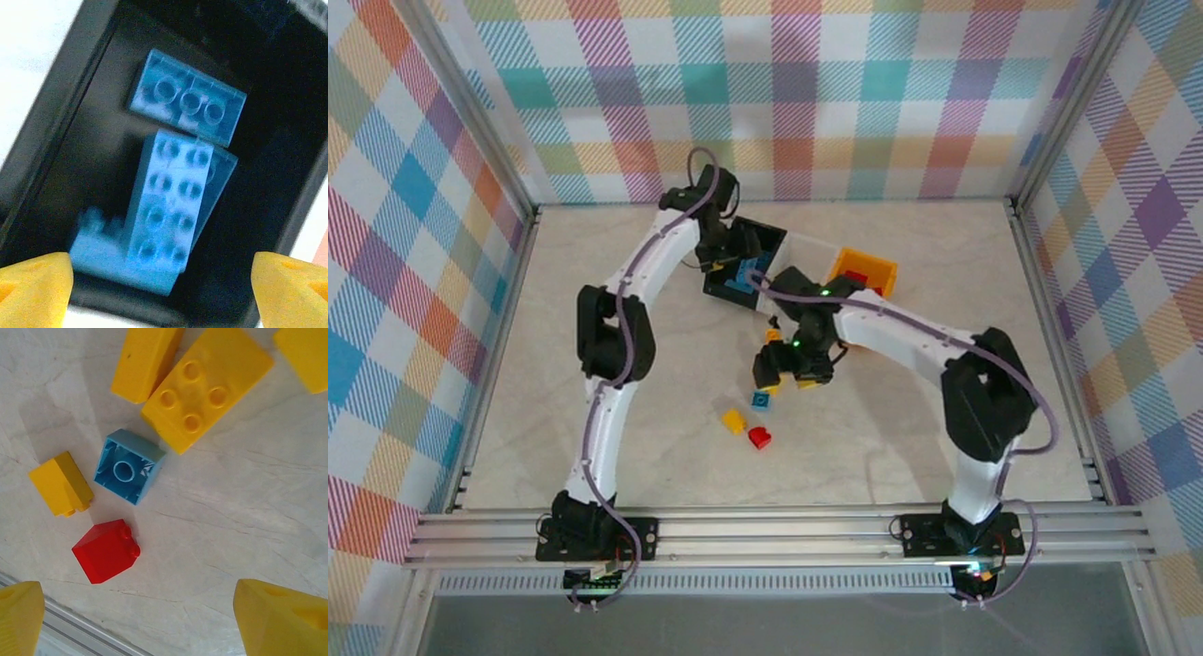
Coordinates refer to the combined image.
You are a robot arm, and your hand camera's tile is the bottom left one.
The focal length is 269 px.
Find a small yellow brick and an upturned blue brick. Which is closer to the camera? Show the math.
Small yellow brick: at (61, 483), depth ≈ 18.5 cm
Upturned blue brick: at (128, 466), depth ≈ 16.0 cm
Compare the depths: 16.0 < 18.5
Closer: upturned blue brick
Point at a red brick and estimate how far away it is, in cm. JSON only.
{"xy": [106, 552], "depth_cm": 18.7}
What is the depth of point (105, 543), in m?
0.185
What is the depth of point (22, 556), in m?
0.270
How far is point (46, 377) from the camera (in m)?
0.172
